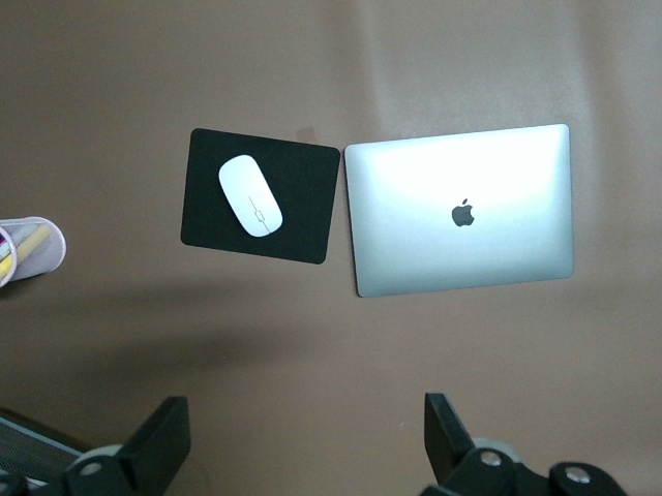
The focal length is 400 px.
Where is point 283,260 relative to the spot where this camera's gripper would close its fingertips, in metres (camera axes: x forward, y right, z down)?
(0.398, -0.060, -0.051)

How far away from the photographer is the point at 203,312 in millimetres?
573

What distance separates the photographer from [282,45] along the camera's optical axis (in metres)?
0.529

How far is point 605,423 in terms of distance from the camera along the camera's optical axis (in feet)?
1.921

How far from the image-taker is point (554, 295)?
56.3 centimetres

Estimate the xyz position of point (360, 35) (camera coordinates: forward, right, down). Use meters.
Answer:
(0.526, 0.035, -0.287)

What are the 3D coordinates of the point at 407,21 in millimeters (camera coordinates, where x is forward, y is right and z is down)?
(523, 96, -305)

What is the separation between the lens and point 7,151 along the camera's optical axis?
0.549m

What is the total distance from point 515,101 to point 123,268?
23.15 inches

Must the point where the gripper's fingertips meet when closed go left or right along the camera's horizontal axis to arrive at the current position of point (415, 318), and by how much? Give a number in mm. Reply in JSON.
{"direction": "right", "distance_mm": 126}

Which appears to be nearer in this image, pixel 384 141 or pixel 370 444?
pixel 384 141

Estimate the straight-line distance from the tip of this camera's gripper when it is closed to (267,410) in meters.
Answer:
0.467

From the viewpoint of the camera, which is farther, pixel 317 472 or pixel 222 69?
pixel 317 472

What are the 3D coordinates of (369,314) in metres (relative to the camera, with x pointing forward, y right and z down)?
(0.570, 0.050, 0.088)

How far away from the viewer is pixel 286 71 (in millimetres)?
532

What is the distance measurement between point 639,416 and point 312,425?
18.91 inches

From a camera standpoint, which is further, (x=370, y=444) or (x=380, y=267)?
(x=370, y=444)

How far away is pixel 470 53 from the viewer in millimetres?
526

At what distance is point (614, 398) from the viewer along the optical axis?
0.581m

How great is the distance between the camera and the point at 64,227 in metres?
0.561

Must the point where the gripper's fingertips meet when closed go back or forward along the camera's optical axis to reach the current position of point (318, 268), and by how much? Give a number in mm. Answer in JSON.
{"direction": "forward", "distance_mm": 399}

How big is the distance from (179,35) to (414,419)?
0.628 m

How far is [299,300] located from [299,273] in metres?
0.039

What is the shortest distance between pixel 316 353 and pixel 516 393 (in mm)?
299

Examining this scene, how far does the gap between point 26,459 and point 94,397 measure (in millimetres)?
110
